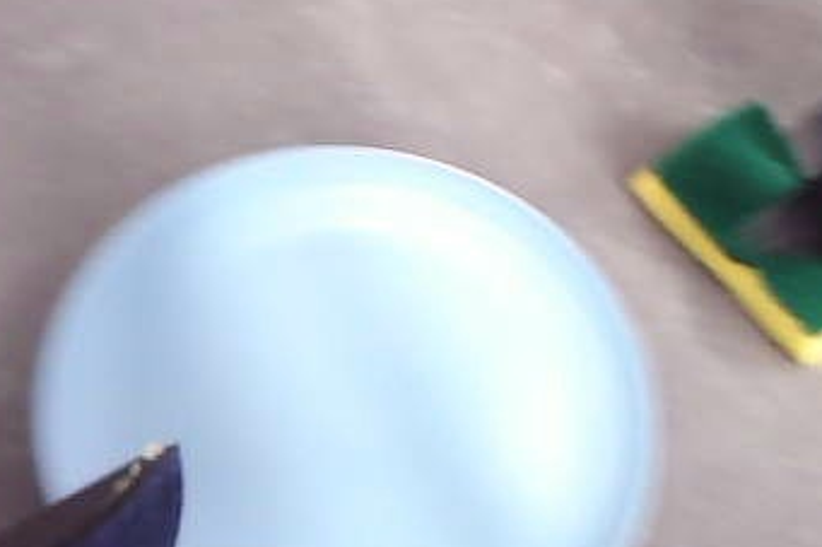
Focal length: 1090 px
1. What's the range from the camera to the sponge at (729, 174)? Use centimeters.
44.5 cm
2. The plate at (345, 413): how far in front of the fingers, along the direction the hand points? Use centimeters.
22.4 cm
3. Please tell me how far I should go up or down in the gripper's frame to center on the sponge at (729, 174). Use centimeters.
Down 5.3 cm
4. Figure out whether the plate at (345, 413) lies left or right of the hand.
Left
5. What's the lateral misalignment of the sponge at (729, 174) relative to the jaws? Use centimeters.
Right 8.2 cm
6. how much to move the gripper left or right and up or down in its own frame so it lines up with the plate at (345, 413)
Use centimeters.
Left 6.3 cm / down 11.3 cm
